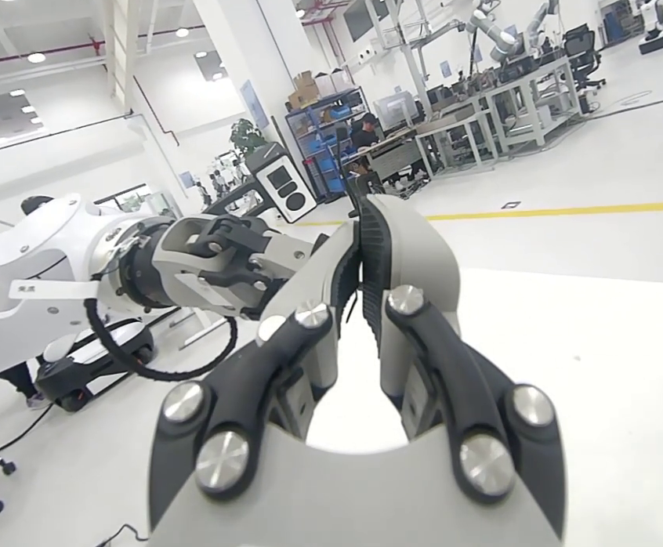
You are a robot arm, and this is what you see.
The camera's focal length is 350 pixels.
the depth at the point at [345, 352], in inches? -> 26.3 inches
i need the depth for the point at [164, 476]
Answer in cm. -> 7.0 centimetres
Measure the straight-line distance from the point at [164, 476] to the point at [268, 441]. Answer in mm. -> 18 millimetres
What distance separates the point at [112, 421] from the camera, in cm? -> 232.4 centimetres
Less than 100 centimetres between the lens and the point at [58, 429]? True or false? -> false
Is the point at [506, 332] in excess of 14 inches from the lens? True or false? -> true
